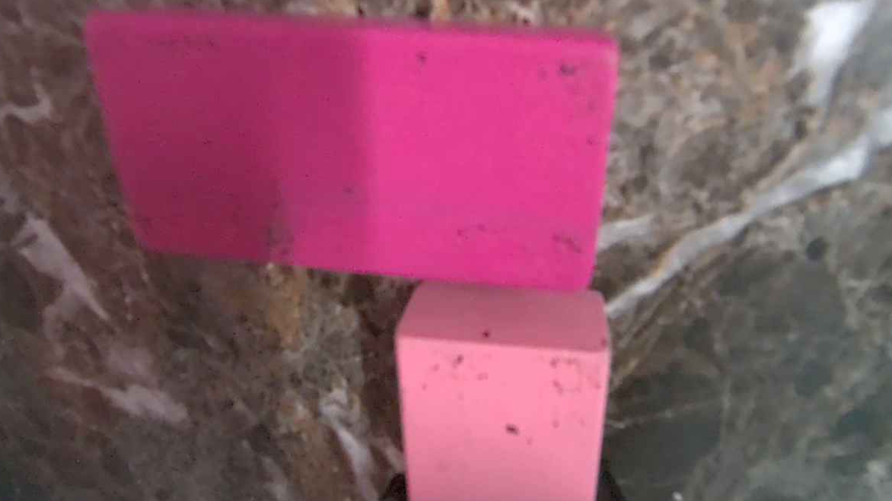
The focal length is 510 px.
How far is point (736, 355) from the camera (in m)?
0.081
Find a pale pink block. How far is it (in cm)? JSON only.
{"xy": [498, 398], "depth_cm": 7.0}
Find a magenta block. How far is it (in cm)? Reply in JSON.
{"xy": [360, 145], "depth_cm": 5.9}
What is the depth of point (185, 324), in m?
0.092
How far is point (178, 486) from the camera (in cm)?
10.9
